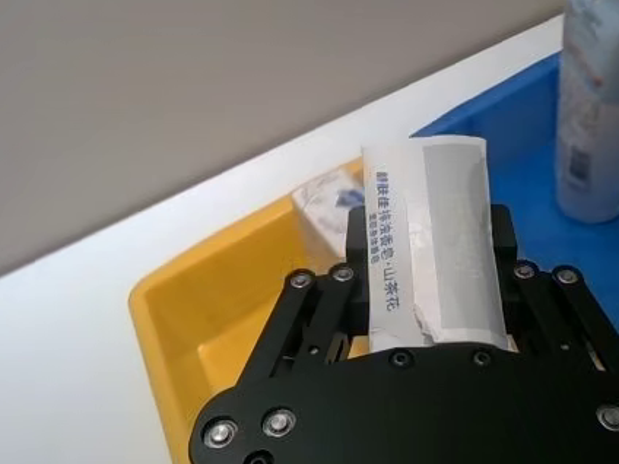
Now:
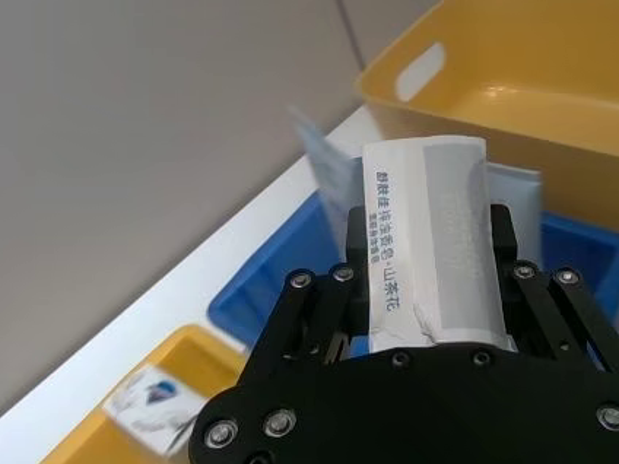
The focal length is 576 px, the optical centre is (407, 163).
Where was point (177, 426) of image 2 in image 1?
hidden
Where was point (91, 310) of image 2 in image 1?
[286, 119]
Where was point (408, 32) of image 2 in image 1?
out of view
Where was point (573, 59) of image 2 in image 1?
out of view
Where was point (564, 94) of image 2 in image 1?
out of view
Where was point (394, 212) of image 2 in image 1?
moved
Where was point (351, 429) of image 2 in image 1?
on the gripper
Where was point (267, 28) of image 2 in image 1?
out of view
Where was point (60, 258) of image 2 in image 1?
[274, 58]
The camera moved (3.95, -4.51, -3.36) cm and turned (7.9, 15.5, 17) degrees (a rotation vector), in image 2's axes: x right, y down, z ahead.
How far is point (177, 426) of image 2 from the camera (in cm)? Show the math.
Same point in image 1: hidden, so can't triangulate
Depth by eye ~ 28.0 cm
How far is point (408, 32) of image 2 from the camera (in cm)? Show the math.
Same point in image 1: out of view, so can't triangulate
Depth by eye ~ 51.8 cm
